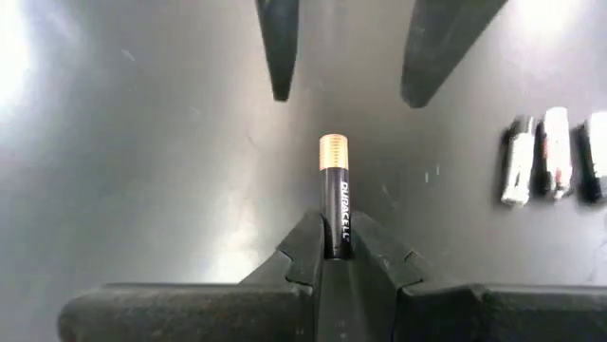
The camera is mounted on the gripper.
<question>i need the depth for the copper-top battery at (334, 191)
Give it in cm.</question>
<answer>roughly 10.5 centimeters</answer>
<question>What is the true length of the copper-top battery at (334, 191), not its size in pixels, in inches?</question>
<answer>roughly 1.7 inches</answer>
